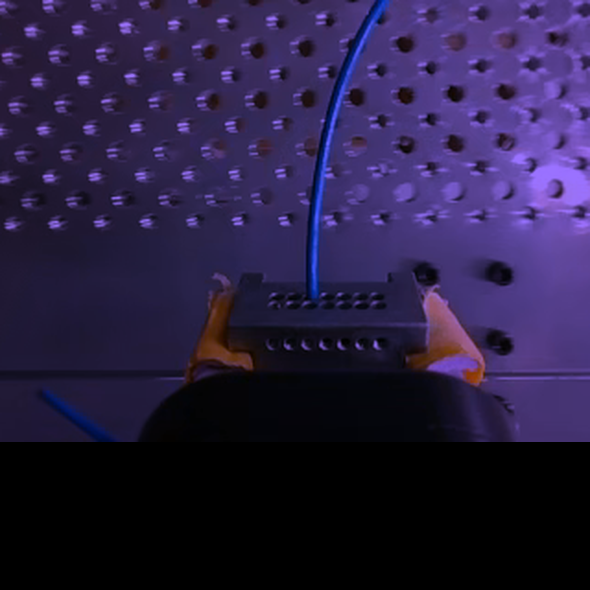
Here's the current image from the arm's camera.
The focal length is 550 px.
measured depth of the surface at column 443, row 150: 22.7 cm.
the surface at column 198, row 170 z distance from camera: 23.7 cm.
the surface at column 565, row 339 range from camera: 23.2 cm.
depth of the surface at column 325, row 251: 23.7 cm.
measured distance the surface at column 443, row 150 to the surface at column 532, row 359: 9.8 cm.
